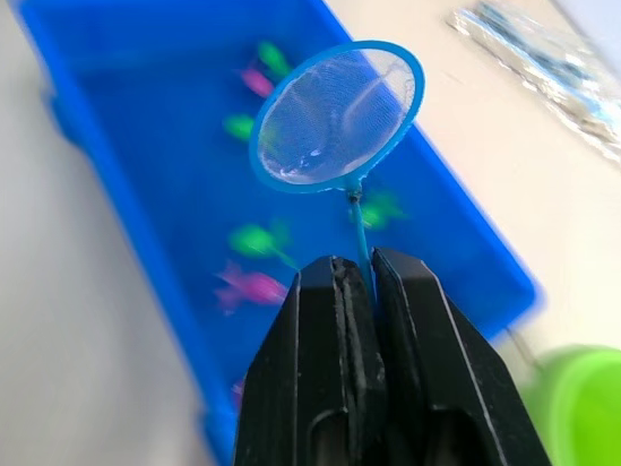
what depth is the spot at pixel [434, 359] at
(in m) 0.060 m.
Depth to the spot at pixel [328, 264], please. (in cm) 8.1 cm.
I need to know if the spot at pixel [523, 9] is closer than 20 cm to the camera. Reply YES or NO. NO.
